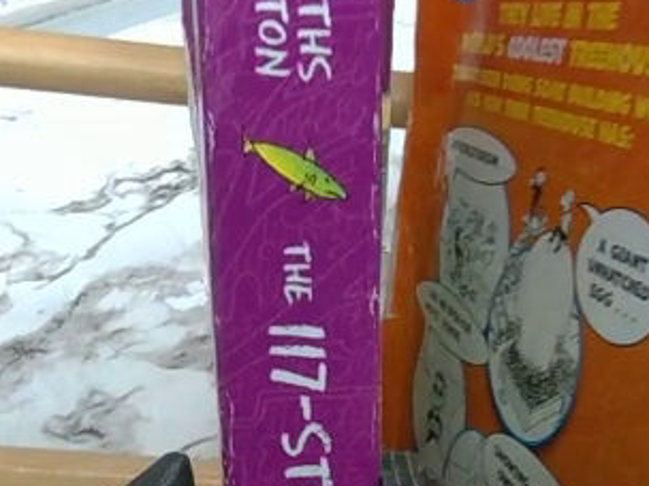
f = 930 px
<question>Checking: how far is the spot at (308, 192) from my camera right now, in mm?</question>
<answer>119 mm</answer>
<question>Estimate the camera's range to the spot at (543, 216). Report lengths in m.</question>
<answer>0.169 m</answer>
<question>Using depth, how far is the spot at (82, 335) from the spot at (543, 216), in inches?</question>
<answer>8.4 in</answer>
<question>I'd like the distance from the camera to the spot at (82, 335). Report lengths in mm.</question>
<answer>335 mm</answer>
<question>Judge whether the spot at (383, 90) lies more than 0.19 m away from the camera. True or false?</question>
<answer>false</answer>
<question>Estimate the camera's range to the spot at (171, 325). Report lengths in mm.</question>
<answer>342 mm</answer>
